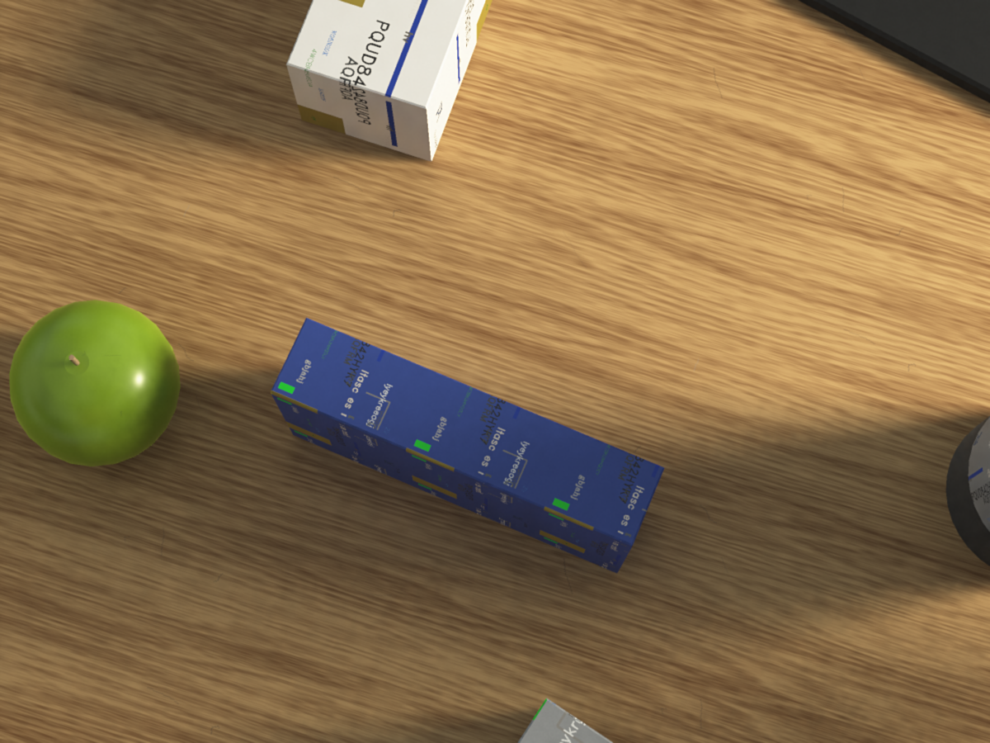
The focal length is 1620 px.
[INFO] camera depth of the box at (464,445) (centimeters): 73.1
[INFO] point-to-point distance the spot at (153,92)–the box at (464,445) (centimeters): 28.9
[INFO] front-most of the spot at (153,92), the spot at (357,359): spot at (357,359)
